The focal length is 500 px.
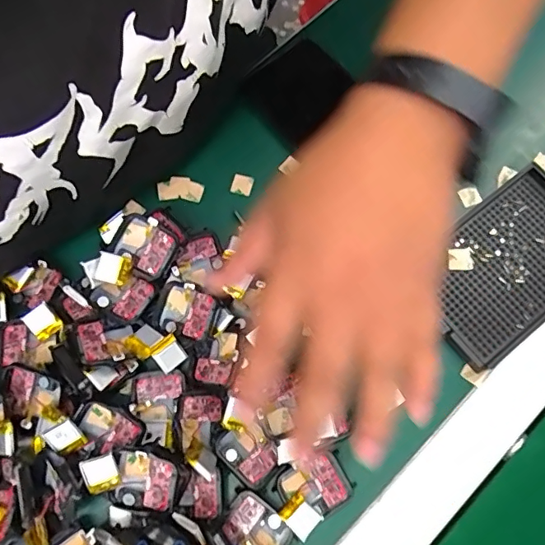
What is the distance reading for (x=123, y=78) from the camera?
0.258 meters

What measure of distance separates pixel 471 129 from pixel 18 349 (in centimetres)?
31.8

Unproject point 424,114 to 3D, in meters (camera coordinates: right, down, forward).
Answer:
(0.070, -0.073, 0.231)

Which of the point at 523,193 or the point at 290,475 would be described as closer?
the point at 290,475

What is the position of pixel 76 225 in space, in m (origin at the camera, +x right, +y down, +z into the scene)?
(-0.140, -0.033, 0.356)

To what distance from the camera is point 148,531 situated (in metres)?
0.285

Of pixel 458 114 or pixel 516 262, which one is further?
pixel 516 262

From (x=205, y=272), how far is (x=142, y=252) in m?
0.048

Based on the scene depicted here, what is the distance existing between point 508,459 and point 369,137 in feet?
0.843

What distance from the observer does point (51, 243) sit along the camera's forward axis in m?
0.355

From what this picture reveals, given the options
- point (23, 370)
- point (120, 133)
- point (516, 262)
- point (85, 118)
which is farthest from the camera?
point (516, 262)

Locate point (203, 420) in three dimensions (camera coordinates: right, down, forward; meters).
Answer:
(-0.045, 0.098, 0.331)

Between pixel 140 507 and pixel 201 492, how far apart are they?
38 millimetres

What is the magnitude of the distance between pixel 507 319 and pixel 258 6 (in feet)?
0.866

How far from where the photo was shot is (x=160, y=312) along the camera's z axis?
1.141ft

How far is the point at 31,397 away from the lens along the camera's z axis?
0.331 m

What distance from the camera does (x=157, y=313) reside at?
0.347 m

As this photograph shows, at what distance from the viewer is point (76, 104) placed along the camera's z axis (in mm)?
253

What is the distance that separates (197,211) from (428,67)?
0.692ft

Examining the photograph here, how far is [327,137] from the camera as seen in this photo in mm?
248

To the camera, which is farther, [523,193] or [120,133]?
[523,193]

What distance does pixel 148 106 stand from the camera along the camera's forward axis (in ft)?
0.944

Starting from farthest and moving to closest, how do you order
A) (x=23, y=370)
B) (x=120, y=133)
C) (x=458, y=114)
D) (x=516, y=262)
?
(x=516, y=262) → (x=23, y=370) → (x=120, y=133) → (x=458, y=114)
